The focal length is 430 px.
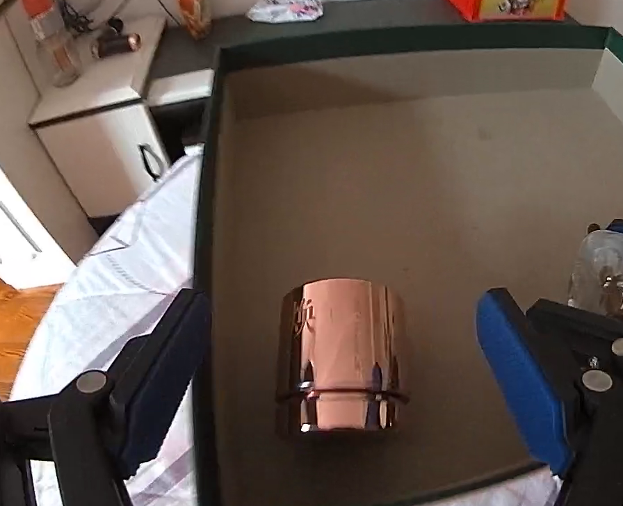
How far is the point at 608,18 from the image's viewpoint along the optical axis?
3.757 feet

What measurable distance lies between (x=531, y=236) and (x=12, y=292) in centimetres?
133.8

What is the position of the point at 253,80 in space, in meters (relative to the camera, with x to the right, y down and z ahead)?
(-0.036, -0.103, 0.242)

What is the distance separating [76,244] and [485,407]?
3.608 feet

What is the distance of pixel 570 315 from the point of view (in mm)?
129

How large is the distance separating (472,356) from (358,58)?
0.596 feet

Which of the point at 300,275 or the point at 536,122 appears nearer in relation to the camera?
the point at 300,275

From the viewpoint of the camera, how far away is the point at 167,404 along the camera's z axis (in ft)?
0.287

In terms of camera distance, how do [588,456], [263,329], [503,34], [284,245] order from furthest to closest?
[503,34] > [284,245] > [263,329] > [588,456]

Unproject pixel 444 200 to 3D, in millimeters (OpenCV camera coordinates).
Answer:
(70, -27, 218)

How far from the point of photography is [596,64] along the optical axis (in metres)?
0.248

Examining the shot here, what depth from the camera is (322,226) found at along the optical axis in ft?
0.702

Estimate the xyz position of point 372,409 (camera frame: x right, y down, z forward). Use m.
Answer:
(0.017, 0.048, 0.123)

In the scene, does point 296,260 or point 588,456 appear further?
point 296,260

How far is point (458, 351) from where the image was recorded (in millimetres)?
172

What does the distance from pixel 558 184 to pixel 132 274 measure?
24.1 cm

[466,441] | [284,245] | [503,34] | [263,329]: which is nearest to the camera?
[466,441]

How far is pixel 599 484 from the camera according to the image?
0.157ft

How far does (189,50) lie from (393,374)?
1.019 m

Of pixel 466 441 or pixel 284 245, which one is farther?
pixel 284 245

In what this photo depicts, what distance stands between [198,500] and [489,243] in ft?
0.562

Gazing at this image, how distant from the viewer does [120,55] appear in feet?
2.888

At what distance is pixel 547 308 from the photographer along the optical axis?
14.0 centimetres
